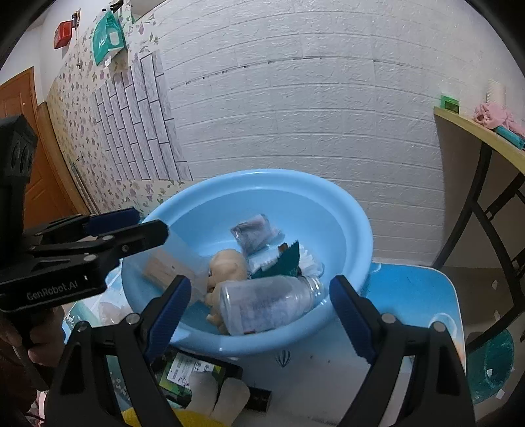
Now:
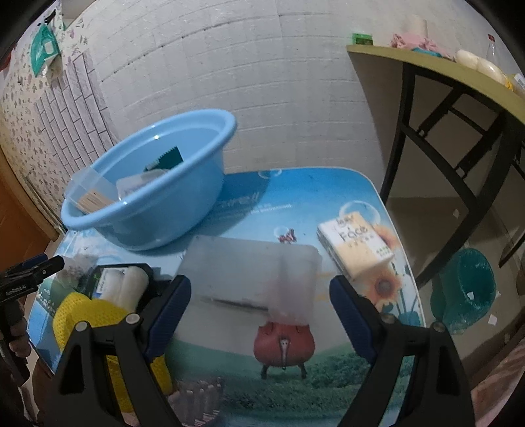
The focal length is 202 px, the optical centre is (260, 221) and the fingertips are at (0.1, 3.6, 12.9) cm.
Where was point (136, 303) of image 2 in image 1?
[235, 417]
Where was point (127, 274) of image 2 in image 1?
[225, 387]
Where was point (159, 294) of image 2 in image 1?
[260, 406]
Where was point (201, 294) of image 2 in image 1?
[314, 416]
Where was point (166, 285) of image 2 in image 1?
[267, 397]
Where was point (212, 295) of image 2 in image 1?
[325, 419]
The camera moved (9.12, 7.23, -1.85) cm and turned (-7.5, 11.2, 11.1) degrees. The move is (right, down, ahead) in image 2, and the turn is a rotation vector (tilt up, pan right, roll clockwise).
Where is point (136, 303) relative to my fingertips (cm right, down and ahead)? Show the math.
Same point in image 1: (235, 417)
Lens distortion: too large to triangulate
Depth ≈ 13.6 cm
Right of the camera ≈ -10.4 cm
Down from the camera ≈ 6.9 cm
From the fingertips = (right, down, depth) - fingertips = (-10.4, 6.9, 13.6) - (0.1, 3.6, 12.9) = (-10.5, 3.3, 0.7) cm
If I closed now, would that point be between the fingertips? no
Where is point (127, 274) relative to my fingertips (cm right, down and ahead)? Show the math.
Same point in image 1: (225, 387)
Lens distortion: too large to triangulate
Depth ≈ 14.2 cm
Right of the camera ≈ -11.4 cm
Down from the camera ≈ 4.5 cm
From the fingertips = (right, down, depth) - fingertips = (-11.4, 4.5, 14.2) - (0.1, 3.6, 12.9) = (-11.5, 0.9, 1.3) cm
If I closed now, would that point be between the fingertips? no
